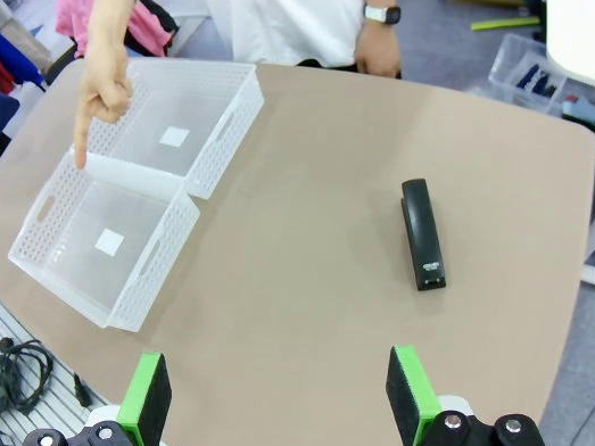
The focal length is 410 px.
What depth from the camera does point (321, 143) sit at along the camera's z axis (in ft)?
1.89

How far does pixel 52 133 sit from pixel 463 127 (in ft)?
2.76

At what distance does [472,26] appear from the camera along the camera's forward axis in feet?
5.99

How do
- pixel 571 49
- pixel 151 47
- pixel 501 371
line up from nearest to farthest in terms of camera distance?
pixel 501 371 < pixel 571 49 < pixel 151 47

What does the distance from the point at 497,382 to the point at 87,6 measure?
2.47m

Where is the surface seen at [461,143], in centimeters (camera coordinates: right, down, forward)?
(21.8, -10.6, 51.4)

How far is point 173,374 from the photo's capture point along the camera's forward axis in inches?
18.88

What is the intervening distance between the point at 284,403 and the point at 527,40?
1.84 meters

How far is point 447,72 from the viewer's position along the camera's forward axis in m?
1.74

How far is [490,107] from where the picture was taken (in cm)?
52.6

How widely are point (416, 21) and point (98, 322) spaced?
2.11 metres

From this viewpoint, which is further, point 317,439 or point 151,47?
point 151,47

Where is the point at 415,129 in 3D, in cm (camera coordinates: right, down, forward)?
(16.3, -13.0, 54.4)

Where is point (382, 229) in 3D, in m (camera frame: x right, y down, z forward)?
(0.103, 0.007, 0.493)

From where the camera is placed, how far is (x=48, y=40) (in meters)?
3.34

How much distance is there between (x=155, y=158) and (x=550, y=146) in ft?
1.99

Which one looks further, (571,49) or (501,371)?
(571,49)

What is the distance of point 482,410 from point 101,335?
507 millimetres

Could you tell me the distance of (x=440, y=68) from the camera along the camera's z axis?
175.8 cm

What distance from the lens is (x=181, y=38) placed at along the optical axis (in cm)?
248.8

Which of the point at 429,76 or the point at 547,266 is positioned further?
the point at 429,76

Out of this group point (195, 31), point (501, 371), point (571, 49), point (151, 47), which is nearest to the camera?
point (501, 371)

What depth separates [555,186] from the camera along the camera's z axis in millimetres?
451
